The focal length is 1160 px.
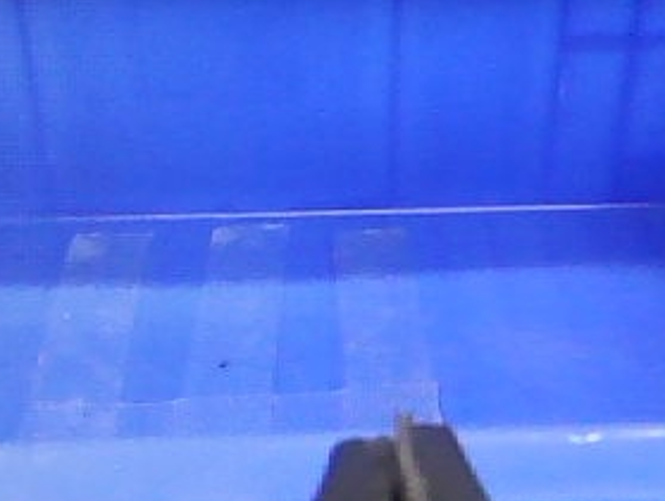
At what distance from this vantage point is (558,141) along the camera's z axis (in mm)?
450

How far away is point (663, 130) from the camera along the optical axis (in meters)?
0.447

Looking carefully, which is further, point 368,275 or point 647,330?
point 368,275

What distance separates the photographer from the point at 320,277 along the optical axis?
0.436m

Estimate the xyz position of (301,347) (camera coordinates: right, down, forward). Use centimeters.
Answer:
(-1.1, 3.3, 40.4)

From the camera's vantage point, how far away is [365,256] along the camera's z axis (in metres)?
0.447

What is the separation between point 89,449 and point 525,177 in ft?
1.089

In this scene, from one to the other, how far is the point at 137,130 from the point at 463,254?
0.437 feet

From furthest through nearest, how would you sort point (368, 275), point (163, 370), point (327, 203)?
1. point (327, 203)
2. point (368, 275)
3. point (163, 370)

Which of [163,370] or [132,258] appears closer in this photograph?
[163,370]

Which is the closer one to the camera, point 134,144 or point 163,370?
point 163,370

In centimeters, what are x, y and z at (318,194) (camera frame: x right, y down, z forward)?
(-0.6, -2.2, 46.4)

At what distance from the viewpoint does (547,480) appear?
0.480 feet

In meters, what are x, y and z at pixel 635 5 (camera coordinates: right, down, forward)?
(0.111, -0.089, 0.420)

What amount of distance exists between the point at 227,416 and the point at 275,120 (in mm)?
123

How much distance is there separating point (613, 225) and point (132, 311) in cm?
18.9

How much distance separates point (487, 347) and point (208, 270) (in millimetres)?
110

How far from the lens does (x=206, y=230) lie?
0.461 metres

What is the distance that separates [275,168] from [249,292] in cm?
5.5

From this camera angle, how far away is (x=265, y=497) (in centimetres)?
14.5

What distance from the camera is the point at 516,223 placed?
0.461 metres

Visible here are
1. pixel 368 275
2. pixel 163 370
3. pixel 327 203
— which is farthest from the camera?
pixel 327 203

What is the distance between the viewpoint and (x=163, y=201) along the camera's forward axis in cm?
46.5
